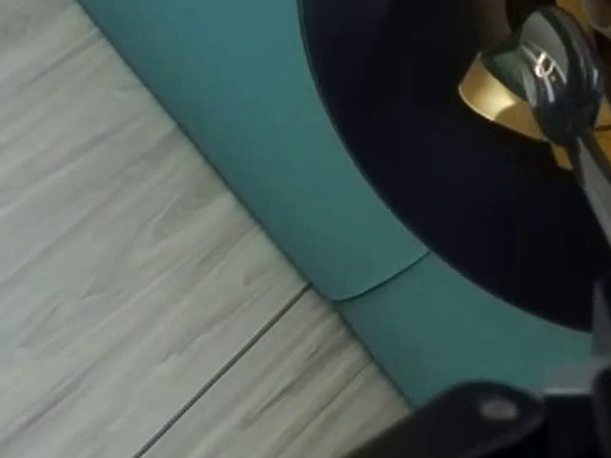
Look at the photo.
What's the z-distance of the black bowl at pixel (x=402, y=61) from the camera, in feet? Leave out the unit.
1.2
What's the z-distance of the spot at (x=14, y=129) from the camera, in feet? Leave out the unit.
4.9
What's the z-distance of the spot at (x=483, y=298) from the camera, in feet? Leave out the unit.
4.8
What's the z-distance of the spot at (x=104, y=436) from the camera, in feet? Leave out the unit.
4.9
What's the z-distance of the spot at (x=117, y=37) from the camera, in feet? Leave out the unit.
5.1
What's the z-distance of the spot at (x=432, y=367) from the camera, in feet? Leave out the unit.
5.3
